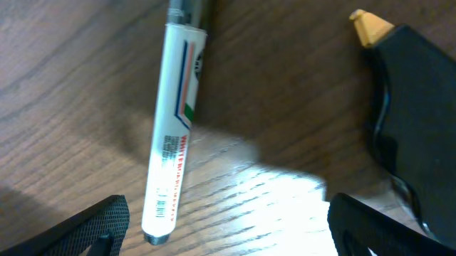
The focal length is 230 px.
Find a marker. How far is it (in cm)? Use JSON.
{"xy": [186, 34], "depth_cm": 8.2}
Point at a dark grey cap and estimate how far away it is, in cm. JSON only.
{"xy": [155, 241], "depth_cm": 10.9}
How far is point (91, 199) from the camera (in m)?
0.130
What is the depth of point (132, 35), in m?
0.100
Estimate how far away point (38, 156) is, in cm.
12.9
